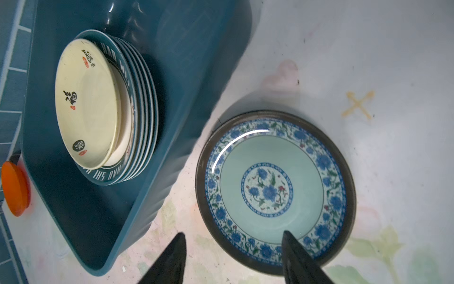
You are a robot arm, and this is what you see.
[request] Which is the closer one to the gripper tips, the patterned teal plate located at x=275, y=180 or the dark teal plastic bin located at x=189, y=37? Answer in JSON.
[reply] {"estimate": "patterned teal plate"}
